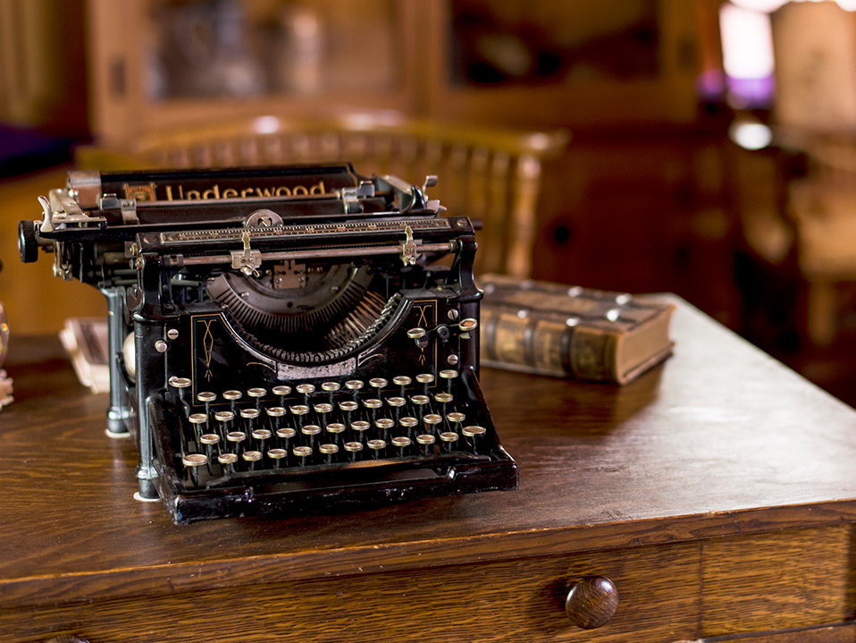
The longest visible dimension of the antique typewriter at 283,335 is 0.42 meters.
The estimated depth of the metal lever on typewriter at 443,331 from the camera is 1.32 meters.
